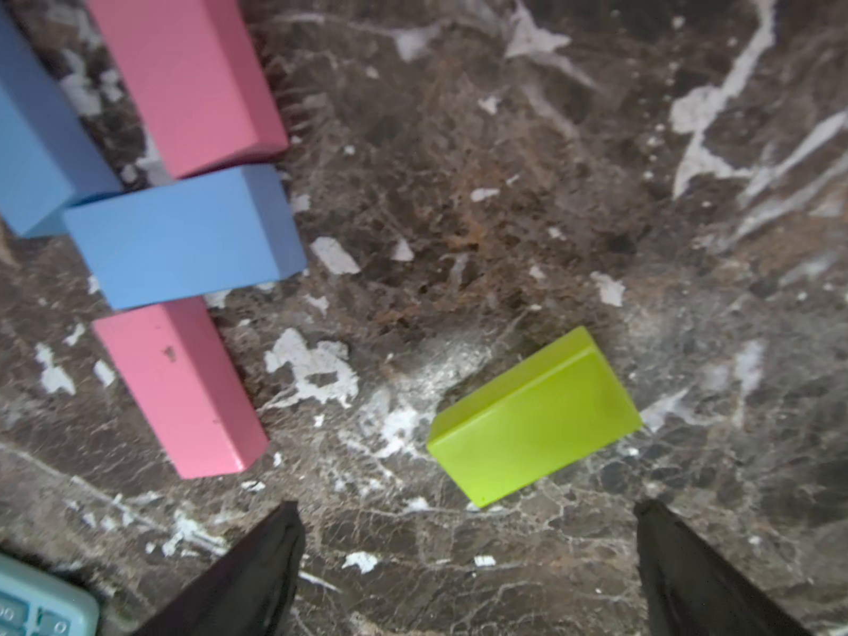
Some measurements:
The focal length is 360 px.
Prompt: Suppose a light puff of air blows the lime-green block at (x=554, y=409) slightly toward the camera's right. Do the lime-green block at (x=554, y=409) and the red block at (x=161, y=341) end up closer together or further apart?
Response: Further apart

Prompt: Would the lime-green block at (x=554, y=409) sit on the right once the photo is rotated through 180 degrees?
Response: No

